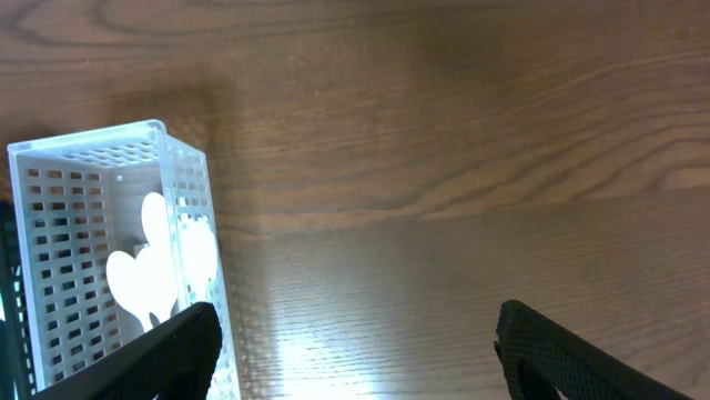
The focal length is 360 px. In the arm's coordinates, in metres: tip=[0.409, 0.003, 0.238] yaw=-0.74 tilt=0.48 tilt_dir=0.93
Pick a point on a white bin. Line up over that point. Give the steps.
White bin: at (87, 173)
Where the gripper would land: (365, 249)
Error right in the image ≈ -0.257 m
Error up in the image ≈ 0.067 m
Image right, in the arm's axes = (cos(yaw), sin(yaw)) = (cos(-0.74), sin(-0.74)) = (0.738, -0.674)
Image up, in the arm's axes = (-sin(yaw), cos(yaw)) = (0.674, 0.738)
Move = error right × image right + error up × image up = -0.257 × (0.738, -0.674) + 0.067 × (0.674, 0.738) = (-0.145, 0.223) m
Target = tip + move = (0.409, 0.003) + (-0.145, 0.223) = (0.264, 0.226) m
Distance to move = √((-0.145)² + 0.223²) = 0.266 m
Lined up before the move (within 0.02 m)? 0.266 ≥ 0.02, so no
